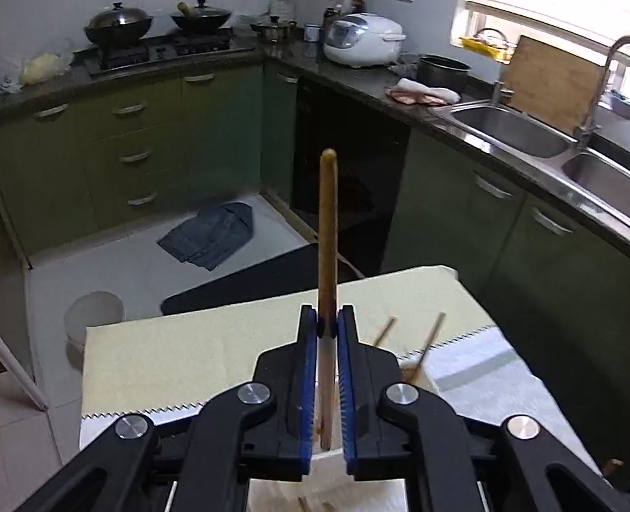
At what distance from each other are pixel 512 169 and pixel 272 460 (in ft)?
3.099

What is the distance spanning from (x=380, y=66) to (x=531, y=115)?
0.649 meters

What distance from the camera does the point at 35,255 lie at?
58.29 inches

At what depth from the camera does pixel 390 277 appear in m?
0.638

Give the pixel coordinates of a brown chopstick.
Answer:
(327, 226)

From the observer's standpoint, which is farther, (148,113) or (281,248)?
(281,248)

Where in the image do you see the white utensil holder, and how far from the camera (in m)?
(322,466), 0.278 m

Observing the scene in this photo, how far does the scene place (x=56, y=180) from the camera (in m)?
1.344

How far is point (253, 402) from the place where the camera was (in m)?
0.080

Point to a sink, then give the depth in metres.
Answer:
(569, 150), 0.978 metres

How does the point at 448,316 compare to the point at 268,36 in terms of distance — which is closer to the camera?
the point at 448,316

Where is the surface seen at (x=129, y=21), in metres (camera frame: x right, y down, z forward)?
(-0.785, -0.952, 1.263)

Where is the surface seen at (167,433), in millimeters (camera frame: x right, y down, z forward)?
(-33, 41, 77)

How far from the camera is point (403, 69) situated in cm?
137.9

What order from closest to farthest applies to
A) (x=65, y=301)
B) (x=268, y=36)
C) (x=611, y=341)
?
(x=611, y=341)
(x=65, y=301)
(x=268, y=36)

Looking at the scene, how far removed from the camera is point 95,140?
1.354 m

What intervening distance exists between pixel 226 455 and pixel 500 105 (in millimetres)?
1454

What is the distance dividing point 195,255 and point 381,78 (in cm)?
109.0

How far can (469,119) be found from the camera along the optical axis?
1096mm

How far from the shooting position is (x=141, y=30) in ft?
4.430
